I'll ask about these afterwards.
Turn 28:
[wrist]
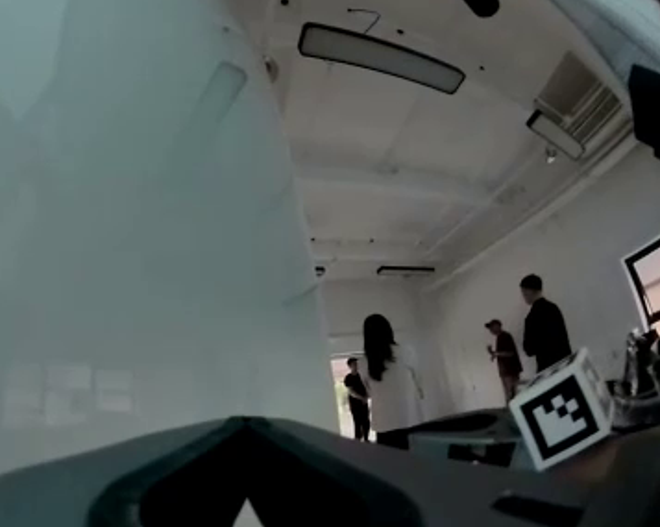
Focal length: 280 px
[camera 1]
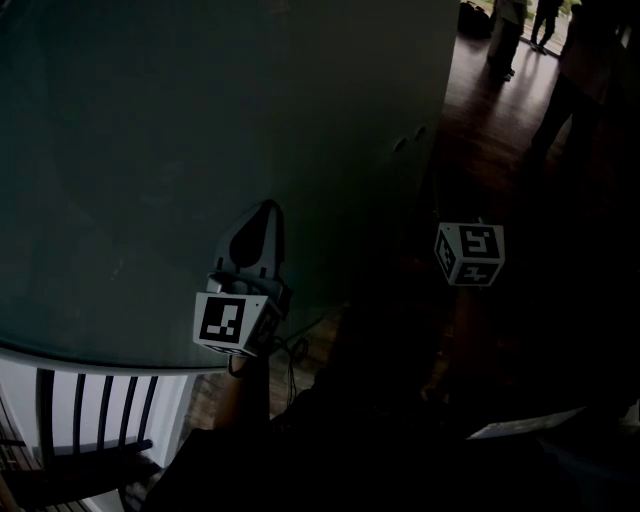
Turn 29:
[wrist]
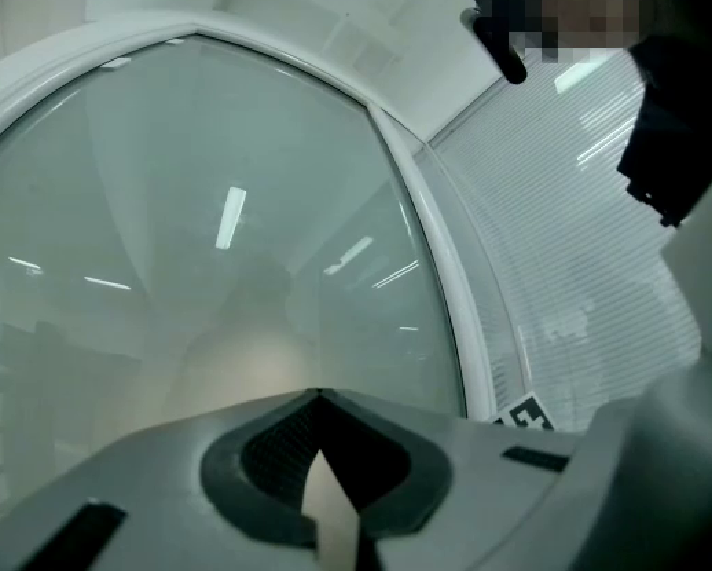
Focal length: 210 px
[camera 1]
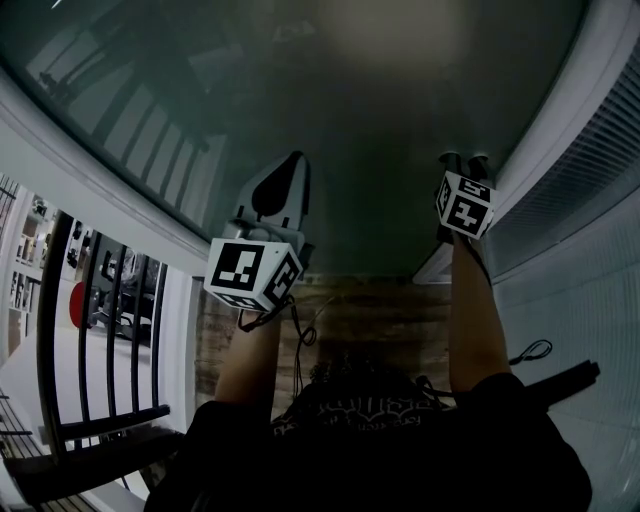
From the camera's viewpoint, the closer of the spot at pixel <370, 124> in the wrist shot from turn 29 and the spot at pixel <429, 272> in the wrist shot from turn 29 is the spot at pixel <429, 272> in the wrist shot from turn 29.
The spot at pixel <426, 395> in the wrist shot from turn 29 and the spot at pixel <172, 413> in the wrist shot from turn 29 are 0.34 m apart.
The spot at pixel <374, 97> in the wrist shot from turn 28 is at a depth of 2.62 m.
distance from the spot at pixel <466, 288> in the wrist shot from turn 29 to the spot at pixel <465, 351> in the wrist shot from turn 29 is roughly 0.15 m
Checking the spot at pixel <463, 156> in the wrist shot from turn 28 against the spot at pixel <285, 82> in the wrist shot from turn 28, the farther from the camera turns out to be the spot at pixel <463, 156> in the wrist shot from turn 28.
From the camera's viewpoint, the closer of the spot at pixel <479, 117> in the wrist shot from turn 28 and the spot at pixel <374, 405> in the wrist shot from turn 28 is the spot at pixel <374, 405> in the wrist shot from turn 28.
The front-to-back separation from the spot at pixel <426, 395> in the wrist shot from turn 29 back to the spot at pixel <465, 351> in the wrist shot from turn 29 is 0.10 m.
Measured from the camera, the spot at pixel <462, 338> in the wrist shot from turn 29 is 0.41 m away.
